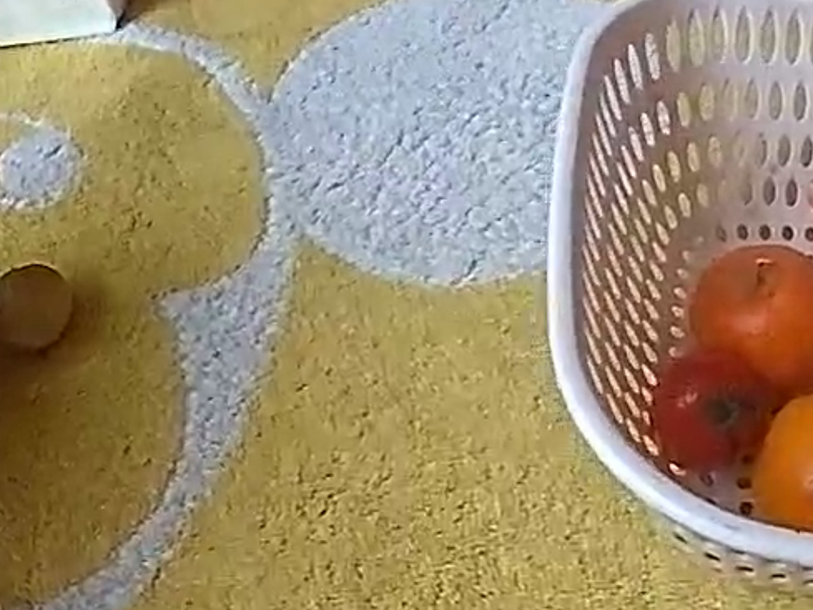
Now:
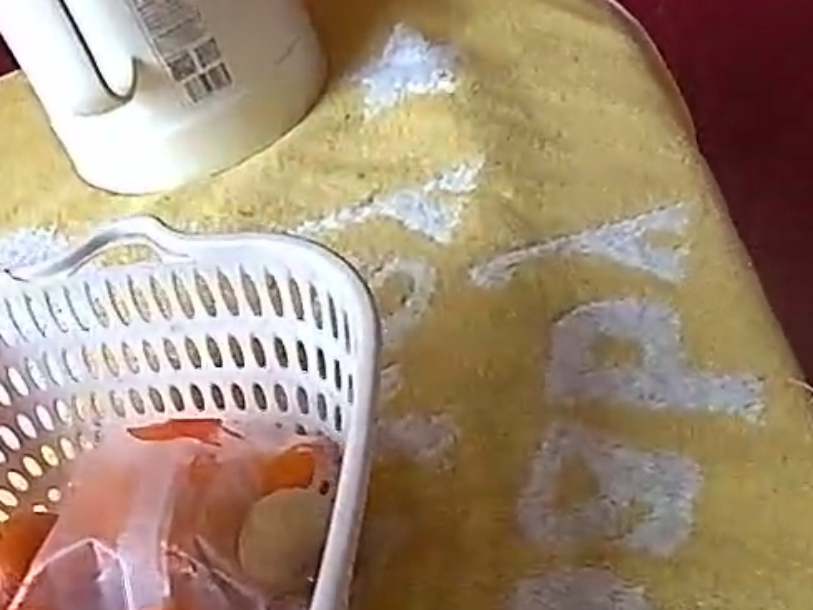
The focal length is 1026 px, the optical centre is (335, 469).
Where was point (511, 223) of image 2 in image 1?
out of view
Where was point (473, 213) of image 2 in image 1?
out of view
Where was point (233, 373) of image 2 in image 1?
out of view
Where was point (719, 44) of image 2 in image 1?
out of view
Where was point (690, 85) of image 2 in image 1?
out of view
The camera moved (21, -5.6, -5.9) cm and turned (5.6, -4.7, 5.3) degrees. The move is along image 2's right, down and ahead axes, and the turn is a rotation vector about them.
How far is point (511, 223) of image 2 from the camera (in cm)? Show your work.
Match in image 1: out of view, so can't triangulate
Estimated depth ~ 34.0 cm
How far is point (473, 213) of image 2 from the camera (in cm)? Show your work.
Match in image 1: out of view, so can't triangulate
Estimated depth ~ 34.7 cm
